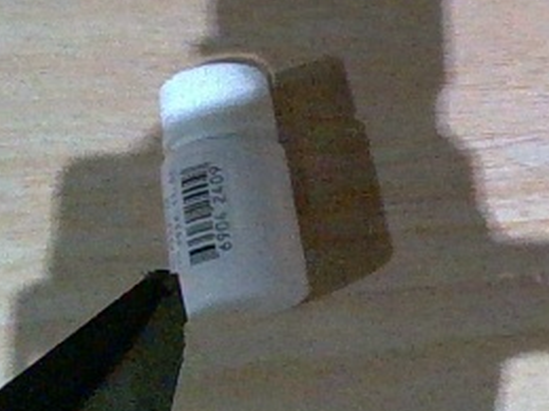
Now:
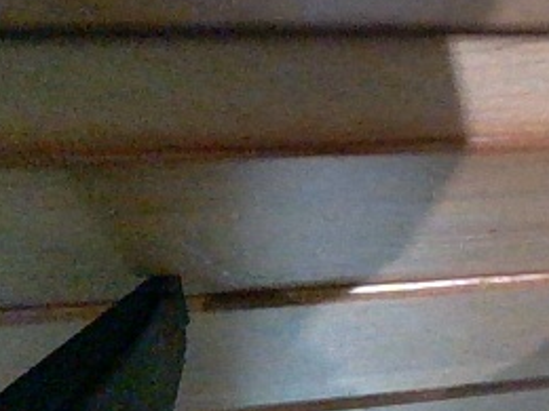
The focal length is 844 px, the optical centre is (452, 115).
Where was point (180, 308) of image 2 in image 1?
on the gripper
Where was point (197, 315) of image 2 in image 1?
on the gripper
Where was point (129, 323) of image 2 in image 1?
on the gripper
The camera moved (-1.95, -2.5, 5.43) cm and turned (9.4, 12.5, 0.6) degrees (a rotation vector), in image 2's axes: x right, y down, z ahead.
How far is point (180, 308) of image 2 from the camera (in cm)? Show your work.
In image 1: it moves with the camera, so can't triangulate
Estimated depth ≈ 9.6 cm
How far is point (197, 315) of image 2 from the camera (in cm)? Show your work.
In image 1: it moves with the camera, so can't triangulate
Estimated depth ≈ 10.6 cm
